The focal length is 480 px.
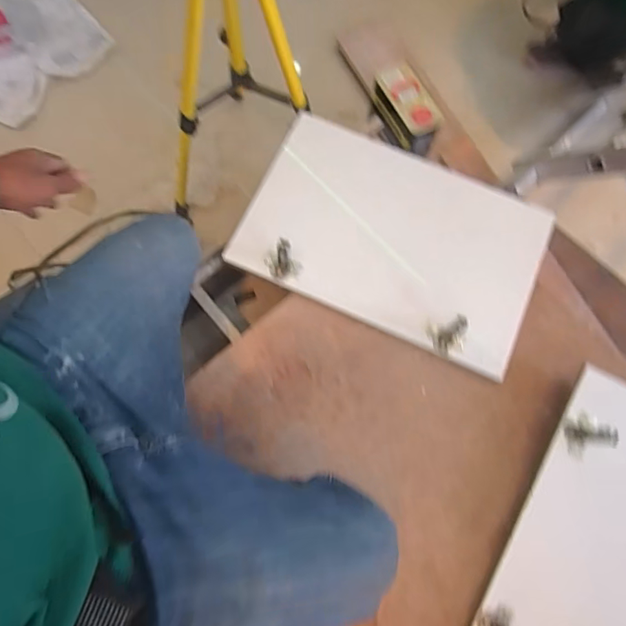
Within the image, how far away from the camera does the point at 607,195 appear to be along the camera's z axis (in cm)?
119.0

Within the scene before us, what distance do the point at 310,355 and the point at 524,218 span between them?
448 mm

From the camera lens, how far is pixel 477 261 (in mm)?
814

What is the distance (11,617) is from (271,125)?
1125 millimetres

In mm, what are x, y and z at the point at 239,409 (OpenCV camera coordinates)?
(-114, 149, 742)

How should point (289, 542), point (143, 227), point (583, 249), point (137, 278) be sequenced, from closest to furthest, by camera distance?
point (289, 542)
point (137, 278)
point (143, 227)
point (583, 249)

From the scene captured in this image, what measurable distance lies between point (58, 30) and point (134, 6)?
0.223 meters

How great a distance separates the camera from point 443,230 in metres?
0.831

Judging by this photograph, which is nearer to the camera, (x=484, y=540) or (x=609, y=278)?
(x=484, y=540)

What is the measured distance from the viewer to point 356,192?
0.855 metres

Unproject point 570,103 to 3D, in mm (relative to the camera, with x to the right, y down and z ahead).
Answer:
(678, -550, 1279)

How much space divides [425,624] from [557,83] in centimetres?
130.0

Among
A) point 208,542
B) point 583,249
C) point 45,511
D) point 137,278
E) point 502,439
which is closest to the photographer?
point 45,511

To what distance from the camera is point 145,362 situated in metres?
0.528

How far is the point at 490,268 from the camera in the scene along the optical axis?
81.2 cm

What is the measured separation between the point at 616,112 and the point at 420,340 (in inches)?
35.52

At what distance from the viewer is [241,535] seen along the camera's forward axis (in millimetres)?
465

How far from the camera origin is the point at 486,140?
141.9 cm

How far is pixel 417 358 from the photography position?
77.0cm

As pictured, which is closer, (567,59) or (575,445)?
(575,445)

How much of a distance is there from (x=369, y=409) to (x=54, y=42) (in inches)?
51.51

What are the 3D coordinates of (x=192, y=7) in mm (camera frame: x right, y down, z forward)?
(-180, -457, 726)

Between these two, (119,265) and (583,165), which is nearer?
(119,265)
